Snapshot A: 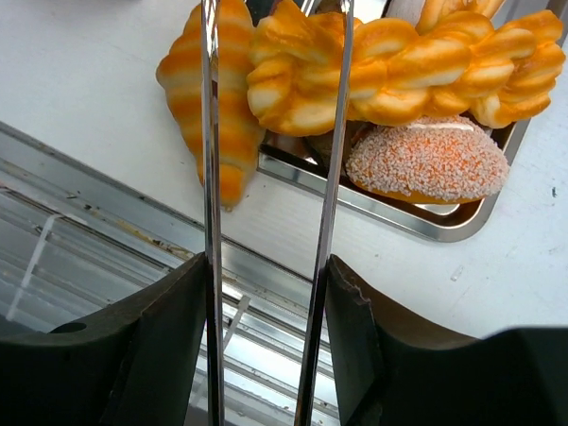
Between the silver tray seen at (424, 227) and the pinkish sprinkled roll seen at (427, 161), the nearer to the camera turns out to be the pinkish sprinkled roll.
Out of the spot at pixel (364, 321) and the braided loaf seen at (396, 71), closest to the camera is the spot at pixel (364, 321).
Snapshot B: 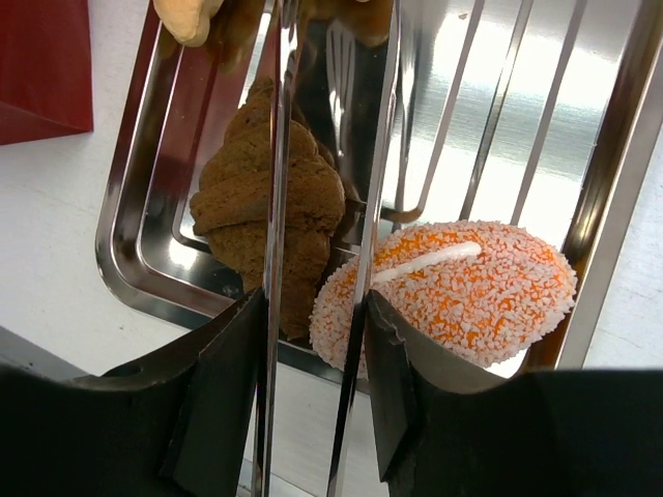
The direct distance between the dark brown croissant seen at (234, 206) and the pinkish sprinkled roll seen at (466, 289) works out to ten centimetres.
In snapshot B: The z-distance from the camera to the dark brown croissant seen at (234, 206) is seventeen centimetres.
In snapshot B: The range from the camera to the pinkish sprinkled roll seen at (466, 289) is fifteen centimetres.
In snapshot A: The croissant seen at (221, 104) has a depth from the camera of twenty-four centimetres.
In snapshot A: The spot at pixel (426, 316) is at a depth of thirty centimetres.
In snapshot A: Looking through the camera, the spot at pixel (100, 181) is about thirty centimetres away.
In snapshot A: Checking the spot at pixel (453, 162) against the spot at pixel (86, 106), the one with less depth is the spot at pixel (453, 162).
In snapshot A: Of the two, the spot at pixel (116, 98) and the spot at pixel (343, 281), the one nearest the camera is the spot at pixel (343, 281).
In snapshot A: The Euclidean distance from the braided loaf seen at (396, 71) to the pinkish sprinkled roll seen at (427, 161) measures six centimetres.
